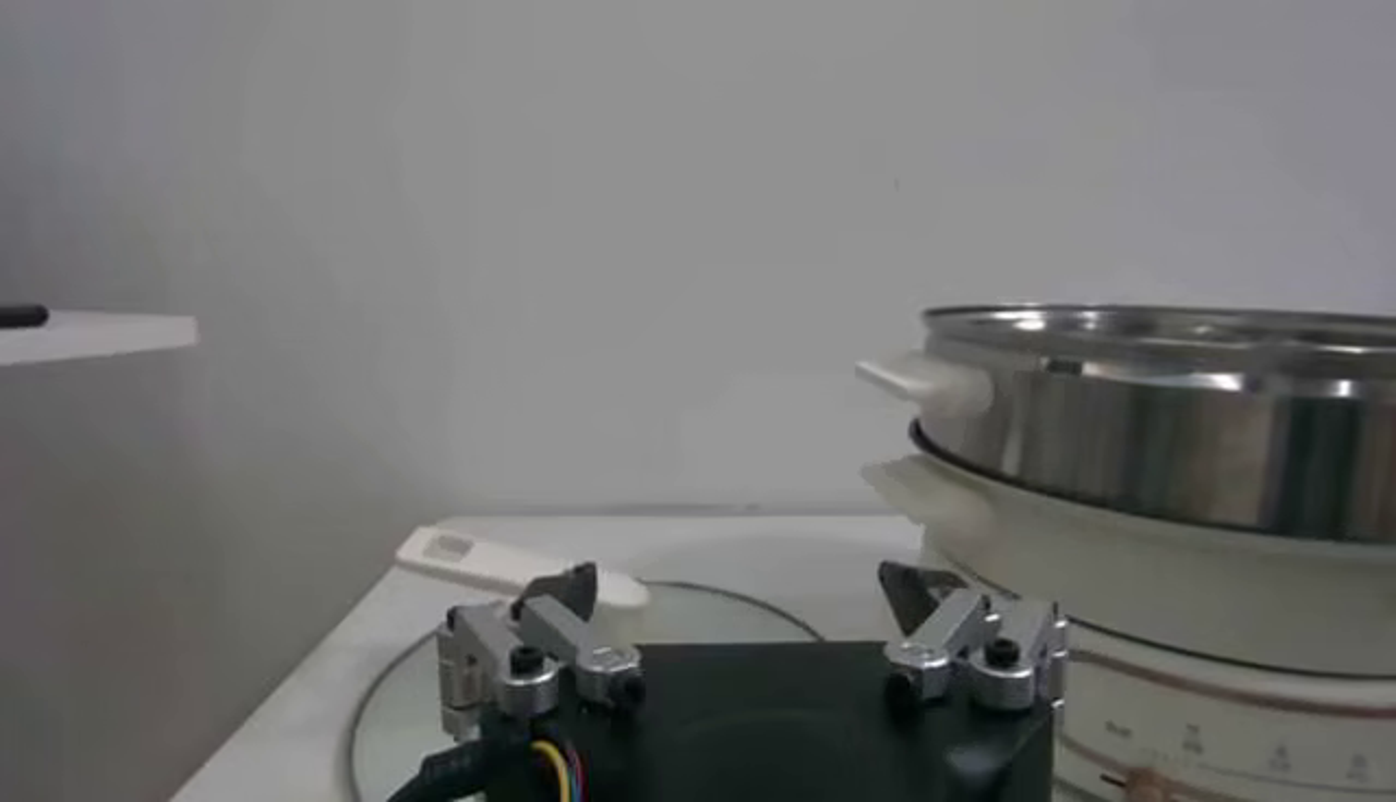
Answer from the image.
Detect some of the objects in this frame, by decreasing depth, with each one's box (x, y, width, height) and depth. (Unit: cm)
1. white plastic handle: [395, 527, 255, 85]; 39.5 cm
2. white shelf: [0, 312, 198, 54]; 39.1 cm
3. black object: [0, 303, 50, 26]; 38.0 cm
4. white plastic handle: [862, 455, 133, 85]; 35.5 cm
5. white plastic handle: [855, 351, 137, 65]; 35.2 cm
6. white electric steamer pot: [857, 305, 539, 497]; 27.5 cm

